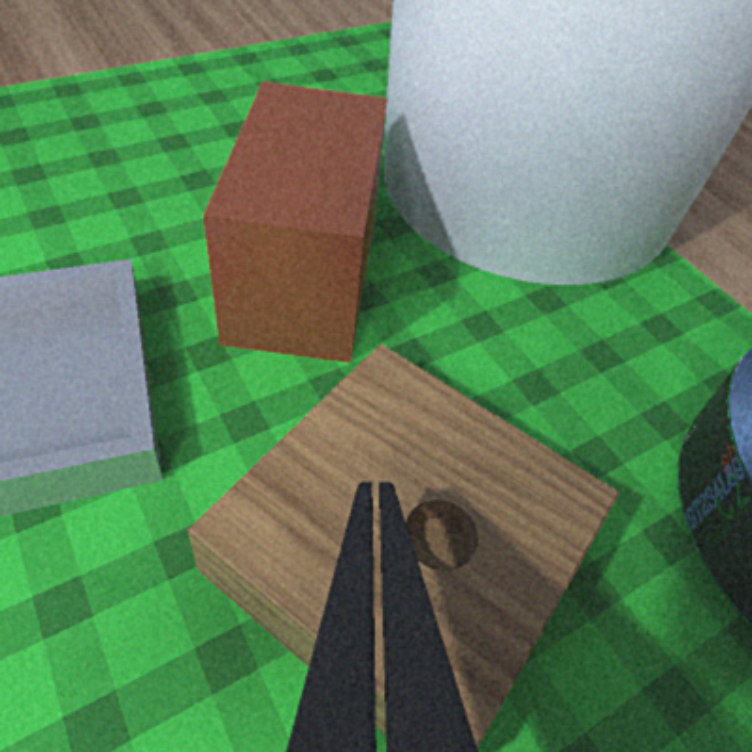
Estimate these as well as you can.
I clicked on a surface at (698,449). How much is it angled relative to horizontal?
90 deg
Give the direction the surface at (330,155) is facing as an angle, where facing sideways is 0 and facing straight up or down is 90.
90 deg
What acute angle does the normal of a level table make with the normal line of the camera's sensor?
38 deg
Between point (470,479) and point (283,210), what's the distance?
73 millimetres
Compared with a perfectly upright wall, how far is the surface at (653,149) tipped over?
2 deg
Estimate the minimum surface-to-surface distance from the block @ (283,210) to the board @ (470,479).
11 millimetres
